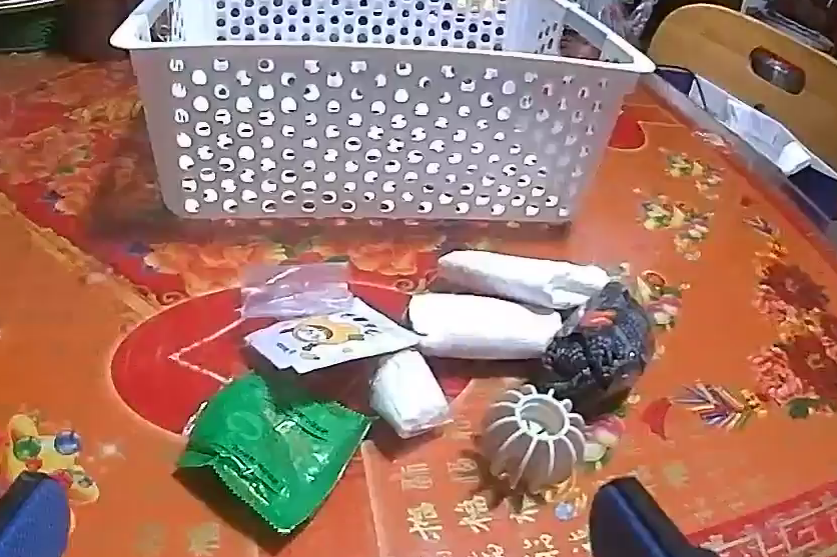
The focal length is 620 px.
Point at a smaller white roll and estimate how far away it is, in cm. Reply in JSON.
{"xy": [411, 394], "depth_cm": 25.1}
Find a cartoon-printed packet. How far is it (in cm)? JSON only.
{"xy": [321, 341], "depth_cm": 26.7}
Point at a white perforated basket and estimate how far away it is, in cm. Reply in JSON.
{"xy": [386, 99], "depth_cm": 30.2}
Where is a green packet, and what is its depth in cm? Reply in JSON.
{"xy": [276, 444], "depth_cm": 24.2}
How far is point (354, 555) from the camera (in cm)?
22.1
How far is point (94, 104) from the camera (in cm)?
51.4
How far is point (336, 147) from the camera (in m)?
0.323
